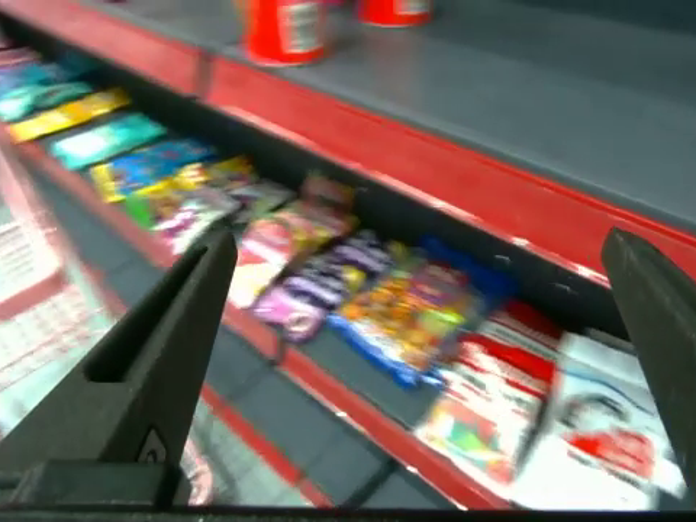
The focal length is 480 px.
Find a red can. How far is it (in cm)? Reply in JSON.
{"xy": [286, 42], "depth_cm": 36.1}
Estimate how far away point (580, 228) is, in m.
0.26
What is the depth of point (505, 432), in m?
0.57
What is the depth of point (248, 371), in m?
1.14
